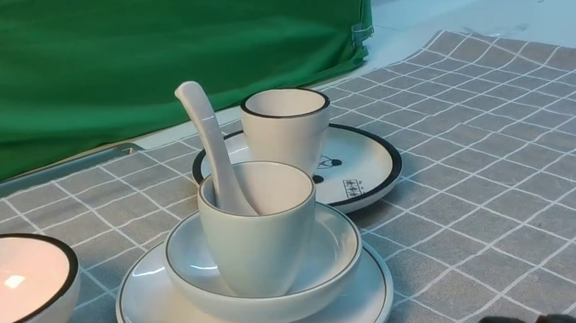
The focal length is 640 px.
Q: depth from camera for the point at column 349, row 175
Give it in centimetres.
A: 59.9 cm.
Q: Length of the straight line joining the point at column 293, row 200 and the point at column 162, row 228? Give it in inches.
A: 6.5 in.
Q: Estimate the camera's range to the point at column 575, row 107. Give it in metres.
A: 0.747 m.
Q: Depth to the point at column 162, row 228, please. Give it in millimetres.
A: 530 mm.
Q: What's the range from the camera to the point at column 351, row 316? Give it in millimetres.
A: 400 mm.
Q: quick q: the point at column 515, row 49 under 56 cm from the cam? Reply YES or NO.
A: NO.
